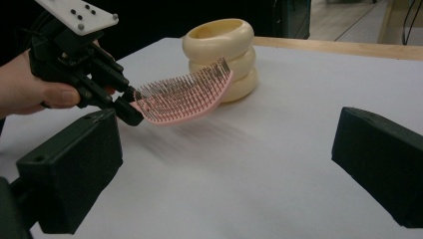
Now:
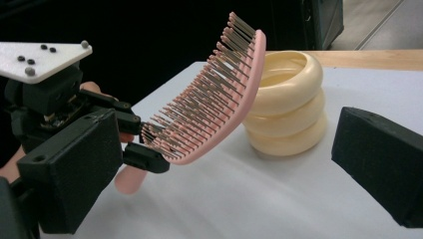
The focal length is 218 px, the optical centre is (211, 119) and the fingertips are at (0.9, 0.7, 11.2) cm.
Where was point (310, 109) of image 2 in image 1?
[242, 62]
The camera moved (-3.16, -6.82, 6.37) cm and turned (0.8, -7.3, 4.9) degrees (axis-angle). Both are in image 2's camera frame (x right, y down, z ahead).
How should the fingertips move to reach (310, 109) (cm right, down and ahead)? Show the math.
Match in image 1: (242, 62)
Lens distortion: small
With the camera's turn undone = (242, 62) rotated by (-0.8, 7.3, -4.9) degrees = (266, 60)
Shift in y = 60 - 109 = -49 px
Pixels from centre = 60 - 119 = -59 px
Depth = (focal length · move down - pixels from centre · move ahead) / shift = (218 · (-6.82) - (-59) · 6.37) / (-49) = (-1486.76 - (-375.83)) / (-49) = -1110.93 / (-49) = 22.7 cm
Right of the camera = (x - centre x) · depth / focal length = (310 - 211) · 22.7 / 218 = 10.3 cm
Down from the camera = (y - centre y) · depth / focal length = (109 - 119) · 22.7 / 218 = -1.0 cm
Offset = (right, down, depth) - fingertips = (10.3, -1.0, 22.7) - (0.9, 0.7, 11.2) = (9.4, -1.7, 11.5) cm
If I closed now, would that point be between the fingertips? no
